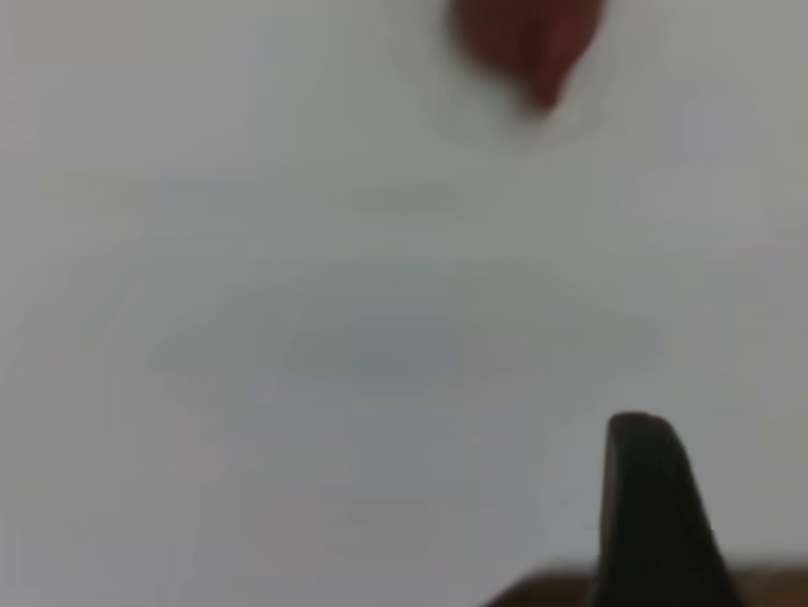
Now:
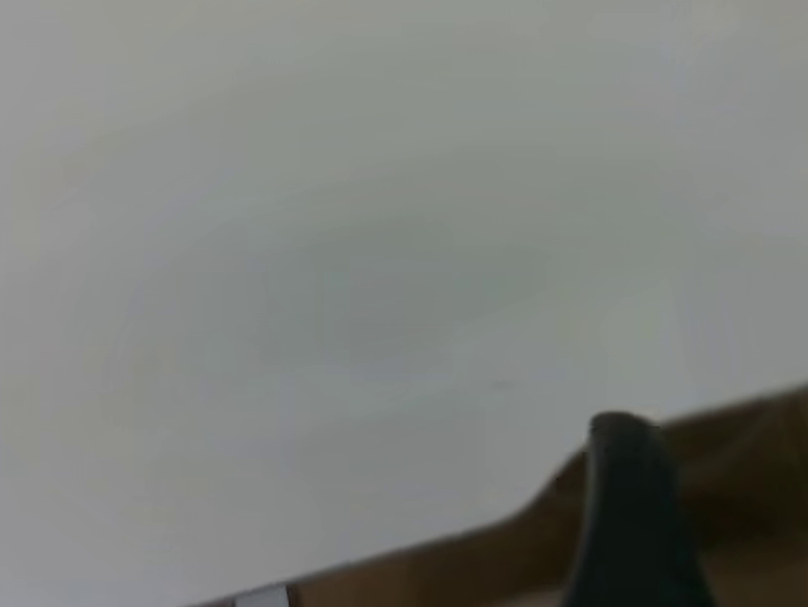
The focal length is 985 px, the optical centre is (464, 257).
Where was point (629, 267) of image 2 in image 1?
[635, 388]
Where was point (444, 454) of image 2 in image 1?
[419, 524]
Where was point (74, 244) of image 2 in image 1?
[121, 240]
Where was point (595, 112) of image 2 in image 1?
[634, 238]
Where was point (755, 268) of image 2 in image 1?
[753, 419]
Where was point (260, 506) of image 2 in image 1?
[231, 530]
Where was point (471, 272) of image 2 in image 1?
[485, 356]
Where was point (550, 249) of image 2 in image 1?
[564, 353]
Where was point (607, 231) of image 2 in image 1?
[621, 350]
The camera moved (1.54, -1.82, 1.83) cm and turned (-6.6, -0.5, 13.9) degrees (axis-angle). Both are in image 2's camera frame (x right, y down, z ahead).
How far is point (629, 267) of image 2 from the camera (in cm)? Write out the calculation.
Match in image 1: (635, 388)
Lens distortion: small
Corrected for the turn = (635, 388) rotated by (6.6, 0.5, -13.9) degrees = (655, 229)
Disparity in y = 229 - 267 = -38 px
Pixels from centre = 229 - 257 = -28 px
Depth = (focal length * move down - pixels from centre * move ahead) / disparity = (985 * (-1.82) - (-28) * 1.83) / (-38) = (-1792.7 - (-51.24)) / (-38) = -1741.46 / (-38) = 45.8 cm
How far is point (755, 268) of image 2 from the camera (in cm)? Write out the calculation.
Match in image 1: (753, 419)
Lens distortion: small
Corrected for the turn = (753, 419) rotated by (6.6, 0.5, -13.9) degrees = (777, 231)
Disparity in y = 231 - 268 = -37 px
Pixels from centre = 231 - 257 = -26 px
Depth = (focal length * move down - pixels from centre * move ahead) / disparity = (985 * (-1.82) - (-26) * 1.83) / (-37) = (-1792.7 - (-47.58)) / (-37) = -1745.12 / (-37) = 47.2 cm
